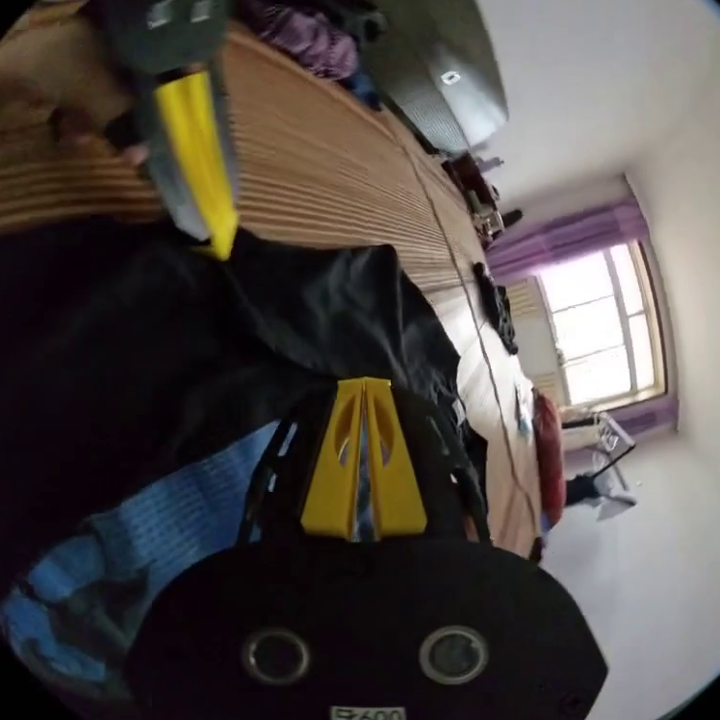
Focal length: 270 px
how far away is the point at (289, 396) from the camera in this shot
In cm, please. 24.9 cm.
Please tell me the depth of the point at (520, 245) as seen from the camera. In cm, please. 373.8 cm.
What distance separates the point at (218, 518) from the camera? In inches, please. 6.7 in.
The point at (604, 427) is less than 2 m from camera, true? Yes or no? No.
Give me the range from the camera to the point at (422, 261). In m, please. 0.615 m.
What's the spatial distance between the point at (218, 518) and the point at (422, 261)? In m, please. 0.626 m.
